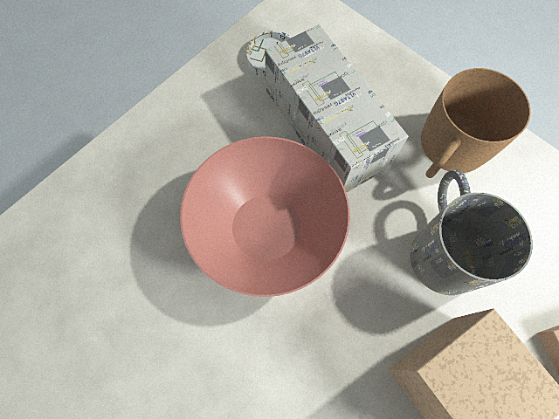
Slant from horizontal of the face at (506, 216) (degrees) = 90
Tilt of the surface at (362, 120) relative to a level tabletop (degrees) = 0
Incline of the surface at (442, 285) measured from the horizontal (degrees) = 89
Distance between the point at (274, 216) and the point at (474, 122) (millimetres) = 286
